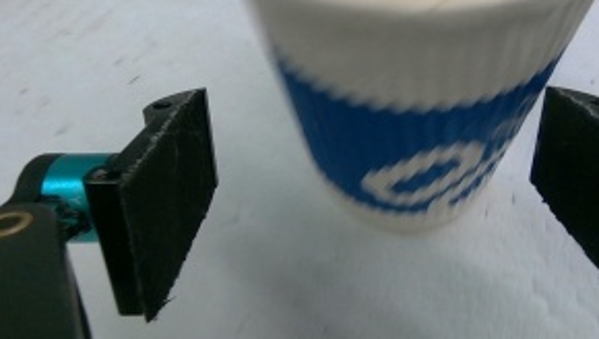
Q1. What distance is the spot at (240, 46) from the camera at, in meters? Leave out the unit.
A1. 0.190

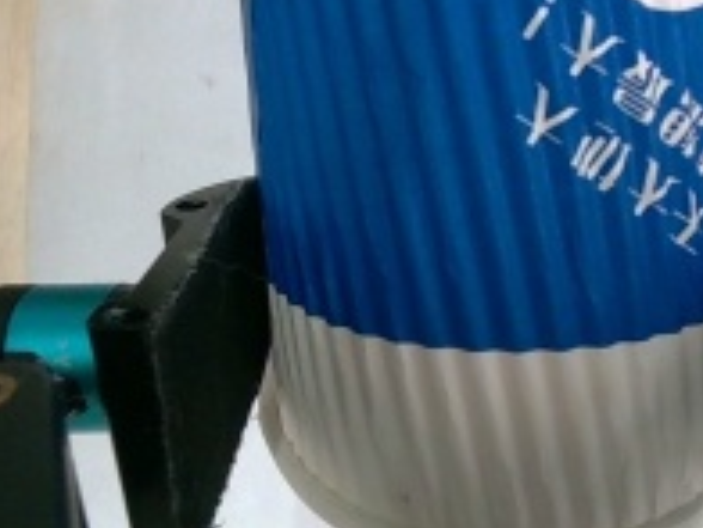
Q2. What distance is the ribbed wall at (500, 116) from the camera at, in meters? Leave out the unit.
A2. 0.071

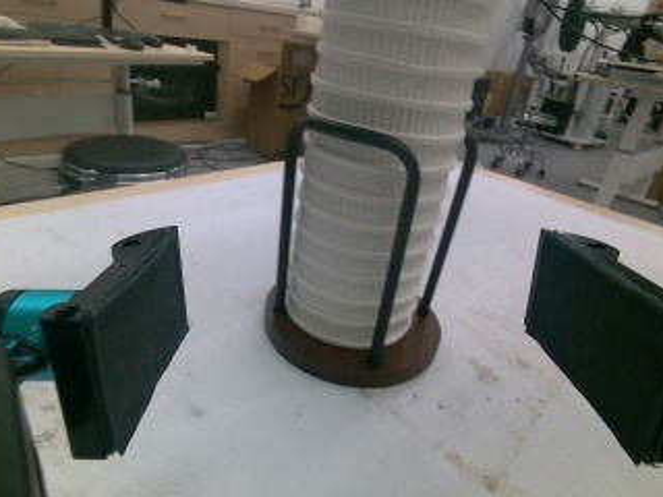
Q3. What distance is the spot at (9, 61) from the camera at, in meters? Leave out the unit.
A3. 1.090

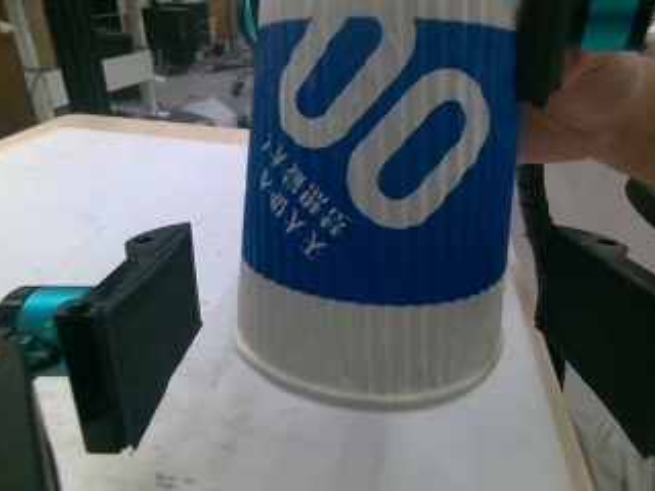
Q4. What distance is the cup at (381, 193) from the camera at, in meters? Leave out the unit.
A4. 0.090

